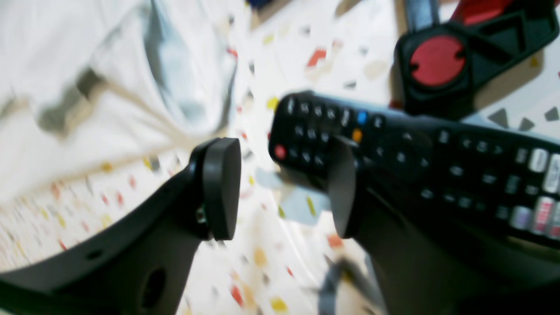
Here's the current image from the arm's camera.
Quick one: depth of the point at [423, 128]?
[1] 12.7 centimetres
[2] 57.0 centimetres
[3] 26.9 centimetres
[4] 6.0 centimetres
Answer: [1] 12.7 centimetres
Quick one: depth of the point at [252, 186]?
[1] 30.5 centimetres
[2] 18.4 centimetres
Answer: [2] 18.4 centimetres
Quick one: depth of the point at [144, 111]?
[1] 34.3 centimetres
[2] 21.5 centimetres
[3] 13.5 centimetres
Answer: [2] 21.5 centimetres
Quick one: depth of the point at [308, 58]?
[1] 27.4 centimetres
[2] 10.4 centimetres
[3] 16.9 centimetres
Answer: [3] 16.9 centimetres
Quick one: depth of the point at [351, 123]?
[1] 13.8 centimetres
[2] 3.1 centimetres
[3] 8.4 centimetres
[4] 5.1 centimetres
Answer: [1] 13.8 centimetres
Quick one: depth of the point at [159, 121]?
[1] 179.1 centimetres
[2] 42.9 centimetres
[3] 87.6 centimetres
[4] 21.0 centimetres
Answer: [4] 21.0 centimetres
